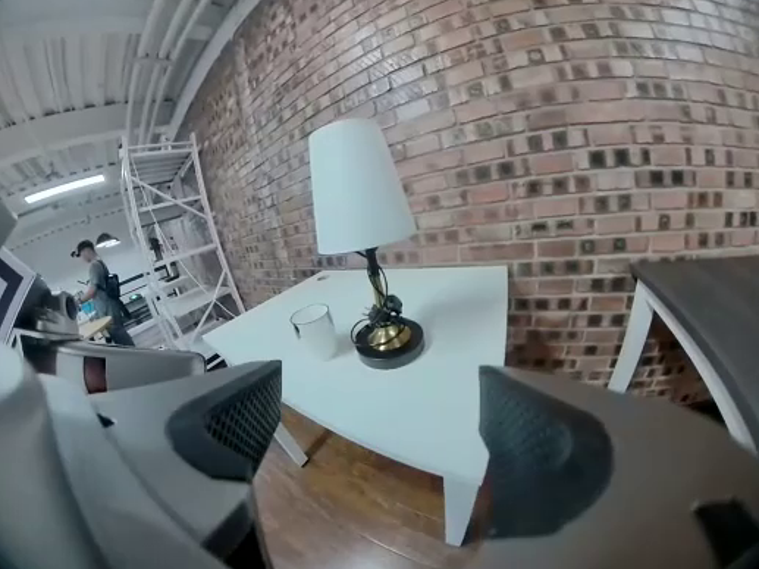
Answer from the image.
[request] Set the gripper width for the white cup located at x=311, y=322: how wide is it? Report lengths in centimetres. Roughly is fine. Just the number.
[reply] 6
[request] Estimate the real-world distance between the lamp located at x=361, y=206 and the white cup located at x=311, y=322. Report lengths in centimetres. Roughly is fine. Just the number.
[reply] 22
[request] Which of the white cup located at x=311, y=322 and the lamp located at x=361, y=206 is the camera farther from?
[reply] white cup
